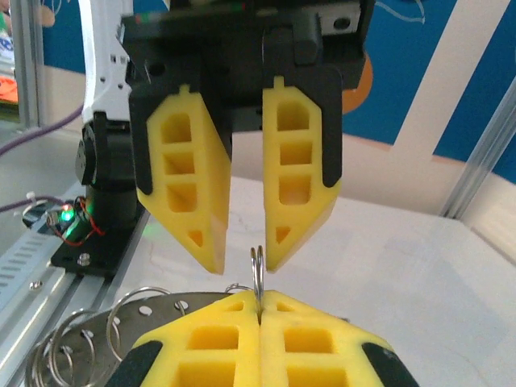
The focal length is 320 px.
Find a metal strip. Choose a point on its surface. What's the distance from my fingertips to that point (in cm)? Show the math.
Where the fingertips would meet: pixel (260, 306), depth: about 9.4 cm
Metal strip: pixel (501, 129), depth: about 72.6 cm
Ahead = object depth - fingertip depth = 72.6 - 9.4 = 63.2 cm
Right of the fingertips: about 56.5 cm
Down from the fingertips: about -18.2 cm
Total distance = sqrt(ahead^2 + right^2 + down^2) = sqrt(63.2^2 + 56.5^2 + (-18.2)^2) = 86.7 cm
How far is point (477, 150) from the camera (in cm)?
76.1
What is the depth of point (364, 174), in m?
0.774
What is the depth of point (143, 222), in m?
0.453
